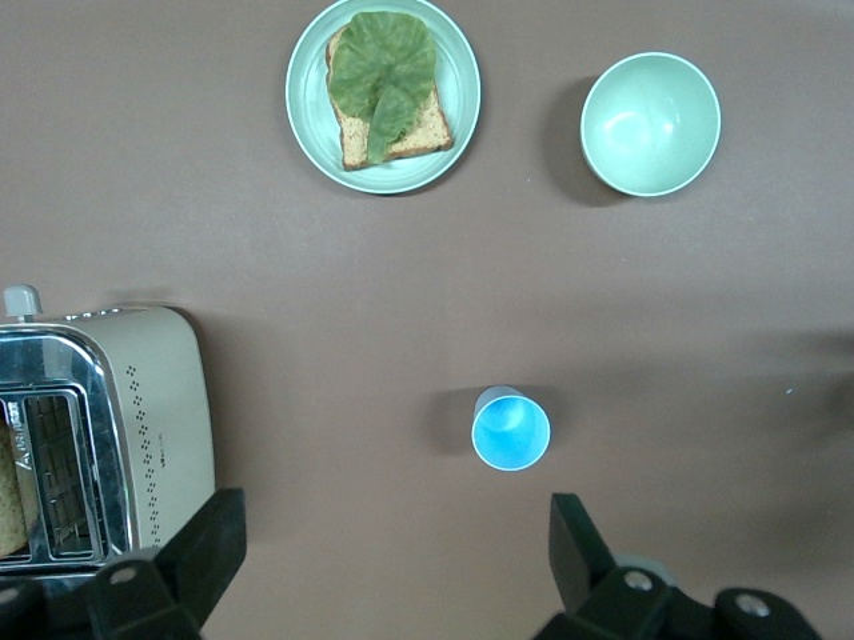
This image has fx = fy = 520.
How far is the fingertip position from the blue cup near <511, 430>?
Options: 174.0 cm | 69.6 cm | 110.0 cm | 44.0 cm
44.0 cm

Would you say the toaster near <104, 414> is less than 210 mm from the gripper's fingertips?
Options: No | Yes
No

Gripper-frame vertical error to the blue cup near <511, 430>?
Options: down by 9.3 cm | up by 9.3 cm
down by 9.3 cm

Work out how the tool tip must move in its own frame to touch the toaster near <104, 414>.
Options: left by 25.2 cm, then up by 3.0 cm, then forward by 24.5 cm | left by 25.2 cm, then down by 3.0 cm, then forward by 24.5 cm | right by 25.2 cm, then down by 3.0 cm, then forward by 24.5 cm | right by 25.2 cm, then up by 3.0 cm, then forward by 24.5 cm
left by 25.2 cm, then down by 3.0 cm, then forward by 24.5 cm

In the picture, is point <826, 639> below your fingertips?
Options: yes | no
yes

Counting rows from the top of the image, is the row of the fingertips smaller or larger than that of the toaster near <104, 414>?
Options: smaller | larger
larger

